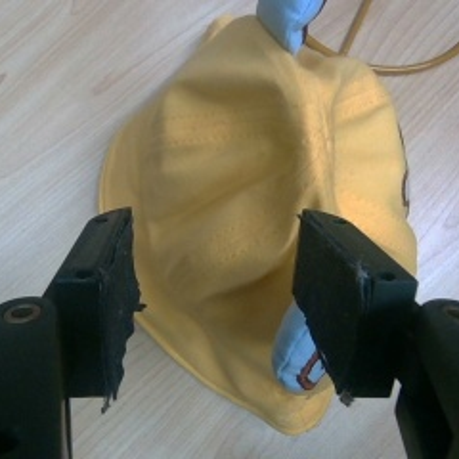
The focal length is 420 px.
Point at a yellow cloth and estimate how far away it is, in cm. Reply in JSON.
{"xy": [262, 140], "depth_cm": 16.2}
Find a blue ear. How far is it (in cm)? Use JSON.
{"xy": [280, 23], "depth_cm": 13.6}
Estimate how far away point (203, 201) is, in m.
0.186
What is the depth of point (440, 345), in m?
0.062
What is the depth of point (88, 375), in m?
0.080
